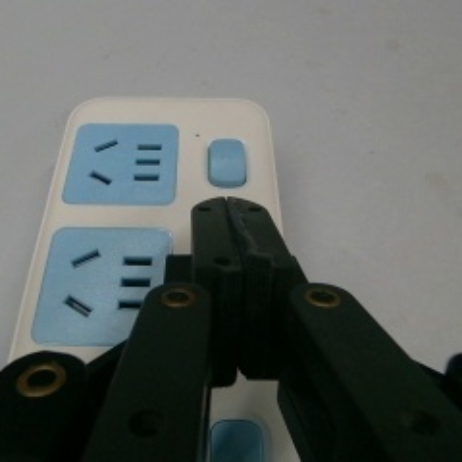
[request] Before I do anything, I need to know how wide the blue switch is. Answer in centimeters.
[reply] About 1.1 cm, judging by the image.
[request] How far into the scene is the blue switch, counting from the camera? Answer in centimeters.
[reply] Somewhere near 12.9 cm.
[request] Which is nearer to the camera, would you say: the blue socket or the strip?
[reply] The blue socket, I think.
